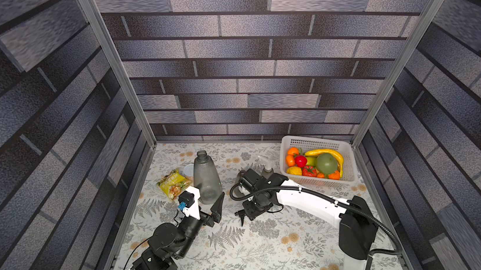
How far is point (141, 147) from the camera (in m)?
1.171
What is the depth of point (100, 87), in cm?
83.0
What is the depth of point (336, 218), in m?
0.489
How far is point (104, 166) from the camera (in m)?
0.848
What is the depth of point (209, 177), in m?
1.070
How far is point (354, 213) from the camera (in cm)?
53.0
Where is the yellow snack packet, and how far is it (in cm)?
(172, 184), 100.5 cm
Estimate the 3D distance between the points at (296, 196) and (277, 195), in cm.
5.5
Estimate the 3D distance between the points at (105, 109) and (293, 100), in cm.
84.8
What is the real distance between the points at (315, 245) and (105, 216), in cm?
85.9
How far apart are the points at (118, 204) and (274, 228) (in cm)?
69.8
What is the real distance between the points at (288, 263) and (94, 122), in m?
0.905
